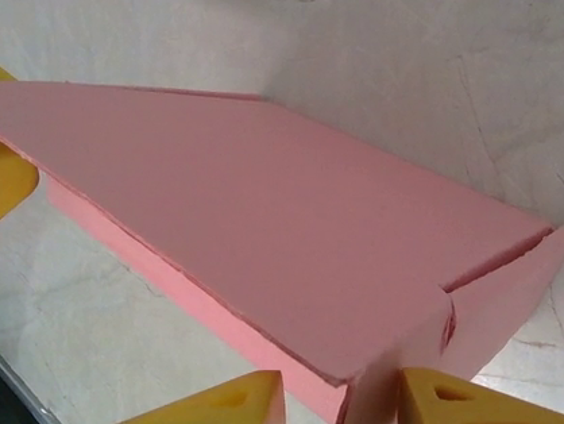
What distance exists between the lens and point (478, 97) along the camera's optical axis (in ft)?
0.64

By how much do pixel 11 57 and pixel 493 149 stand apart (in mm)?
373

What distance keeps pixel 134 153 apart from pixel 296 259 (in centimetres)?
6.2

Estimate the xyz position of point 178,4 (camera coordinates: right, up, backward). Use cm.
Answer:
(-5.6, 11.4, -29.5)

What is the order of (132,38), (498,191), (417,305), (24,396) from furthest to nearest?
(24,396) → (132,38) → (498,191) → (417,305)

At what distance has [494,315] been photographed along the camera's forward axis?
0.13m

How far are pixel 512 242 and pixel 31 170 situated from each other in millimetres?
146

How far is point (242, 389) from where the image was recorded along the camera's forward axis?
8.4 cm

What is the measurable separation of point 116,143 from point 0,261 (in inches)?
14.16

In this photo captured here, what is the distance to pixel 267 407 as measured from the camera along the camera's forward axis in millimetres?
78

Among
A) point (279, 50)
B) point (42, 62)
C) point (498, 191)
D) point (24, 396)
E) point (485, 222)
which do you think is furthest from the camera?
point (24, 396)

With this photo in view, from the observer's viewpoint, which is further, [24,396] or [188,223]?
[24,396]

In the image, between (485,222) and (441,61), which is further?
(441,61)

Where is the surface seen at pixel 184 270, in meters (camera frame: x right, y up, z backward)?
(-0.018, -0.011, -0.100)

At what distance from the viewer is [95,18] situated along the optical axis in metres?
0.34

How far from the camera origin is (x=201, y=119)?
19.6 centimetres

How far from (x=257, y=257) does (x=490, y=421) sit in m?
0.06

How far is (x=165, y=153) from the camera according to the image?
153 mm

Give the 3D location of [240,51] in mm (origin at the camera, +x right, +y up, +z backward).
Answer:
(-20, 81, -269)

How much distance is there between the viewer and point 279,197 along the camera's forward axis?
142mm

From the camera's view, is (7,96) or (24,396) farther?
(24,396)

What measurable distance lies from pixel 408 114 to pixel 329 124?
0.127 feet

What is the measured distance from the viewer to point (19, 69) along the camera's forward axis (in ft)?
1.35
